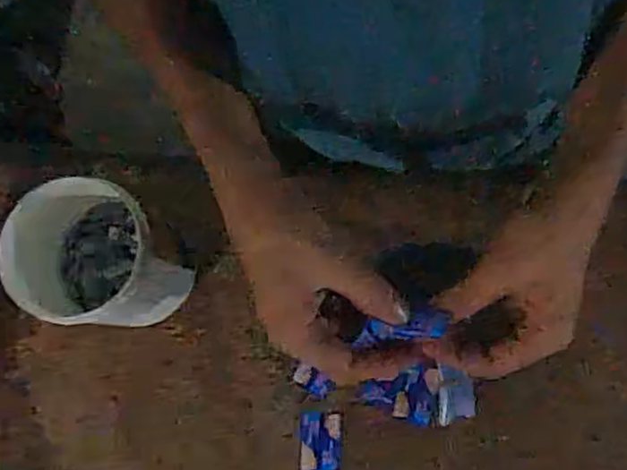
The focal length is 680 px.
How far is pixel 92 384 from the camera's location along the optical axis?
25.07 inches

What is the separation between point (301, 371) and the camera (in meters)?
0.607

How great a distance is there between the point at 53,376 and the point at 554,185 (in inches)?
18.68

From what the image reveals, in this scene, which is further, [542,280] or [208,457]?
[208,457]

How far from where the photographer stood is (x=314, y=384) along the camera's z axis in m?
0.605

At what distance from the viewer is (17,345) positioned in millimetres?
656

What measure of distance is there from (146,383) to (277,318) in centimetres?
26.4

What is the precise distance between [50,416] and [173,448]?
10.9 centimetres

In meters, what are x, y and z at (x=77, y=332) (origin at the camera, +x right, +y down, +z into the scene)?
(-0.207, 0.087, 0.644)

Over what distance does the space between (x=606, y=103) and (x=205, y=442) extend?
17.96 inches

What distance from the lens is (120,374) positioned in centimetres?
64.0

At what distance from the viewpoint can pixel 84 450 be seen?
628 millimetres

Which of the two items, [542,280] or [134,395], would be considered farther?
[134,395]

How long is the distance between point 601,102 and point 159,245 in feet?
1.259

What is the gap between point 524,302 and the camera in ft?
1.290

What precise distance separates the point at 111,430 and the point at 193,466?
78 millimetres

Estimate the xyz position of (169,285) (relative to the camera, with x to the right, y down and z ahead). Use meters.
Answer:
(-0.120, 0.043, 0.607)

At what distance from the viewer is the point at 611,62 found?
0.374 metres

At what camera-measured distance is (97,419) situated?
24.91 inches

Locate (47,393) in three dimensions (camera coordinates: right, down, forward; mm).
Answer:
(-231, 140, 641)
